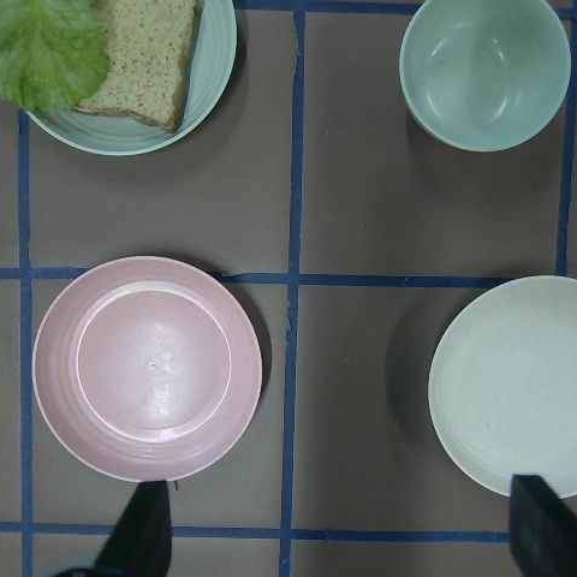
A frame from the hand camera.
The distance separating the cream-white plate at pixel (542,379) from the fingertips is 16 inches.
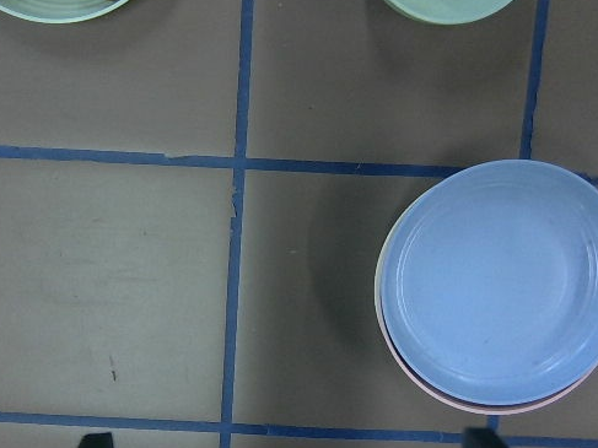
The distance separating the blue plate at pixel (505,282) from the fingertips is 16 inches.
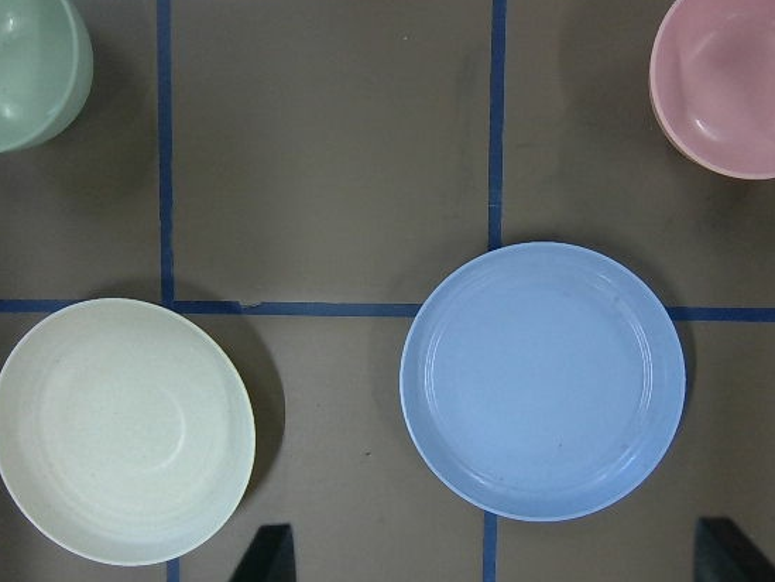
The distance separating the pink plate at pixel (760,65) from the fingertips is 17 inches.
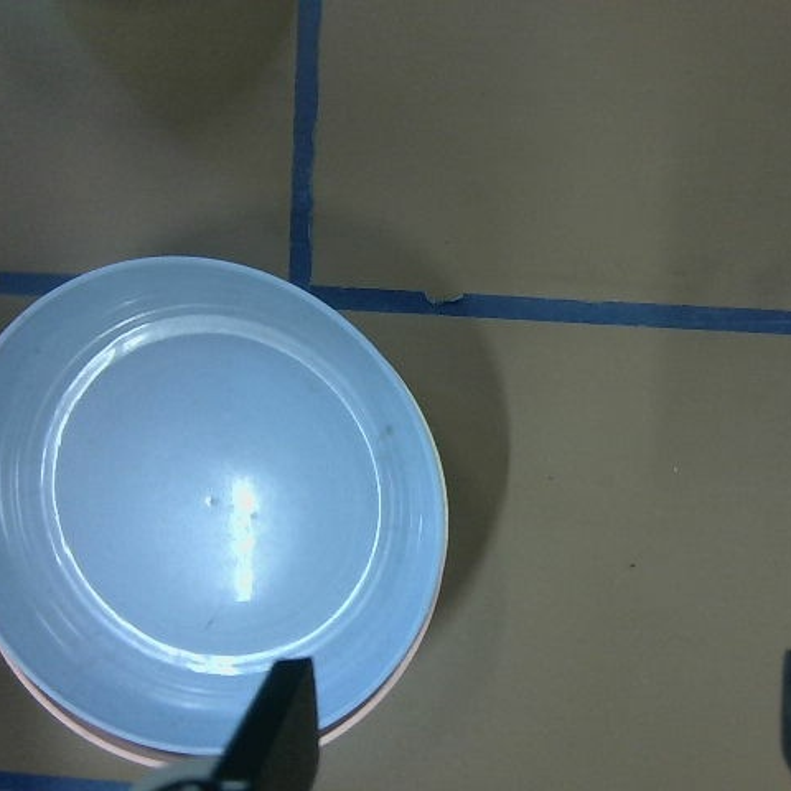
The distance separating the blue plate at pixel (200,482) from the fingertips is 9 inches.
